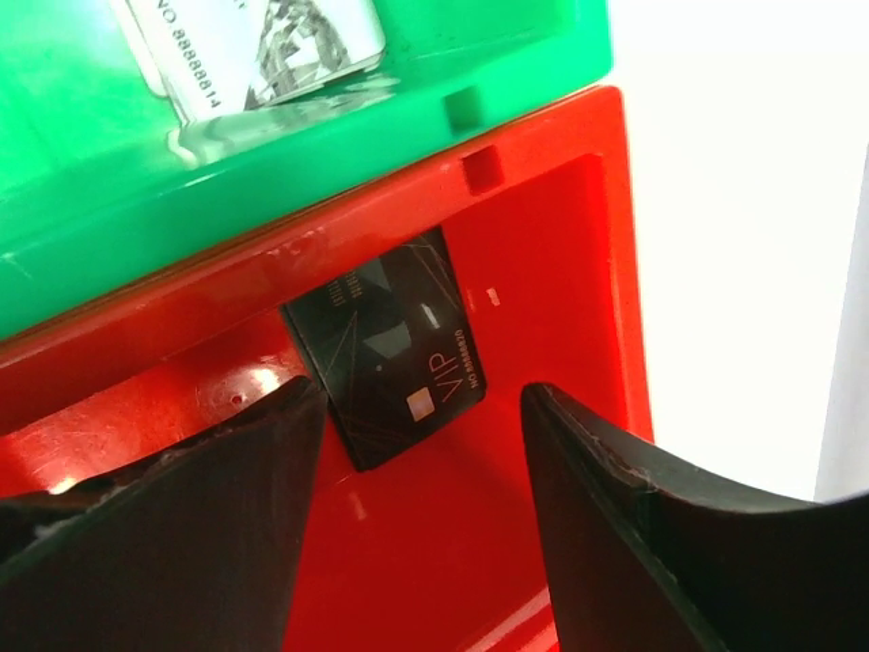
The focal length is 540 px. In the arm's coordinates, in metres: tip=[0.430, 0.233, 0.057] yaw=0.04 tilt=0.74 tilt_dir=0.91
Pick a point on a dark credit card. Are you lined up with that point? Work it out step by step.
Dark credit card: at (384, 338)
Going straight down, the gripper lands at: (377, 353)
Gap right in the picture ≈ 0.003 m
Gap up in the picture ≈ 0.005 m
Picture right, in the arm's axes = (cos(yaw), sin(yaw)) = (cos(0.04), sin(0.04)) = (0.999, 0.040)
Picture up, in the arm's axes = (-sin(yaw), cos(yaw)) = (-0.040, 0.999)
Move = gap right * picture right + gap up * picture up = 0.003 * (0.999, 0.040) + 0.005 * (-0.040, 0.999) = (0.003, 0.005) m
Goal = tip + move = (0.430, 0.233) + (0.003, 0.005) = (0.433, 0.238) m
Length of the move = sqrt(0.003^2 + 0.005^2) = 0.006 m
Lined up (within 0.02 m)? 0.006 < 0.02, so yes
